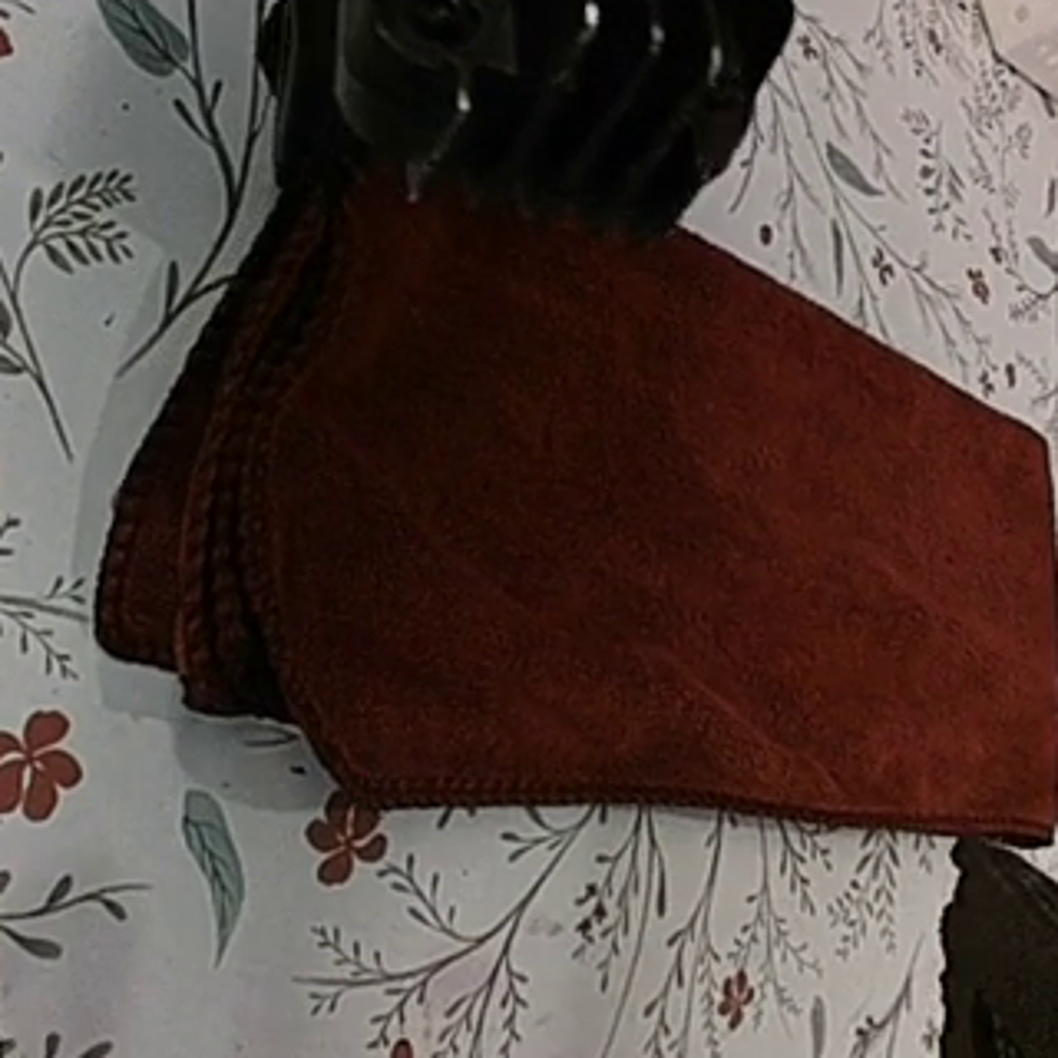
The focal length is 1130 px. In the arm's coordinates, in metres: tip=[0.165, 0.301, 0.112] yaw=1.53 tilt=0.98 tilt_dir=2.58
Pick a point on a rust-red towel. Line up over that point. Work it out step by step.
Rust-red towel: pixel (557, 514)
Going straight down, the gripper lands at: (100, 856)
Error right in the picture ≈ 0.091 m
Error up in the picture ≈ 0.069 m
Picture right, in the arm's axes = (cos(yaw), sin(yaw)) = (cos(1.53), sin(1.53)) = (0.041, 0.999)
Picture up, in the arm's axes = (-sin(yaw), cos(yaw)) = (-0.999, 0.041)
Move = error right × picture right + error up × picture up = 0.091 × (0.041, 0.999) + 0.069 × (-0.999, 0.041) = (-0.065, 0.094) m
Target = tip + move = (0.165, 0.301) + (-0.065, 0.094) = (0.100, 0.395) m
Distance to move = √((-0.065)² + 0.094²) = 0.114 m
Lined up before the move (within 0.02 m)? 0.114 ≥ 0.02, so no
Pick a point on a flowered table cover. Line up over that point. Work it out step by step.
Flowered table cover: pixel (256, 970)
Going straight down, the gripper lands at: (100, 856)
Error right in the picture ≈ 0.030 m
Error up in the picture ≈ -0.022 m
Picture right, in the arm's axes = (cos(yaw), sin(yaw)) = (cos(1.53), sin(1.53)) = (0.041, 0.999)
Picture up, in the arm's axes = (-sin(yaw), cos(yaw)) = (-0.999, 0.041)
Move = error right × picture right + error up × picture up = 0.030 × (0.041, 0.999) + (-0.022) × (-0.999, 0.041) = (0.023, 0.029) m
Target = tip + move = (0.165, 0.301) + (0.023, 0.029) = (0.188, 0.330) m
Distance to move = √(0.023² + 0.029²) = 0.037 m
Lined up before the move (within 0.02 m)? 0.037 ≥ 0.02, so no
